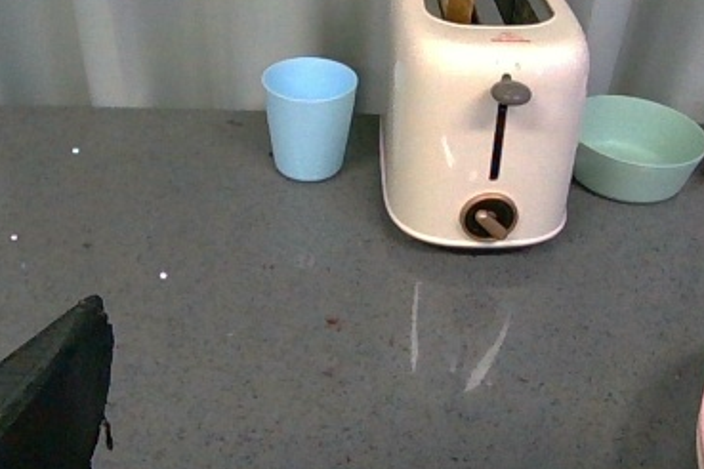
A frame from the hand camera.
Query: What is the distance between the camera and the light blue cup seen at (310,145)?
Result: 62.3 centimetres
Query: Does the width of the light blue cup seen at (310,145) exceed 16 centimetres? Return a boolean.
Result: false
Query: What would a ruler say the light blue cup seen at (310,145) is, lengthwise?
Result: 10.6 centimetres
